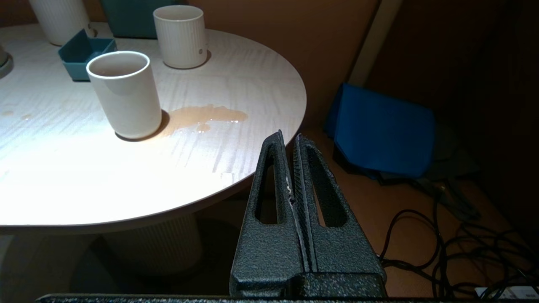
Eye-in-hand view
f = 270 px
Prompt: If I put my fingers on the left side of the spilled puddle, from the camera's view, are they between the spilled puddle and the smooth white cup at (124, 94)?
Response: yes

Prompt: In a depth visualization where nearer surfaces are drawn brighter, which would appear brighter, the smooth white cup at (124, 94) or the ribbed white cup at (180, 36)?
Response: the smooth white cup

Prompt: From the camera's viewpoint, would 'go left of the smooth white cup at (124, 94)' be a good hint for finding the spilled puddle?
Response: no

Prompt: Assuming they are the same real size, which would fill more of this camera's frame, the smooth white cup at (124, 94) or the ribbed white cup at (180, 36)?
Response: the smooth white cup

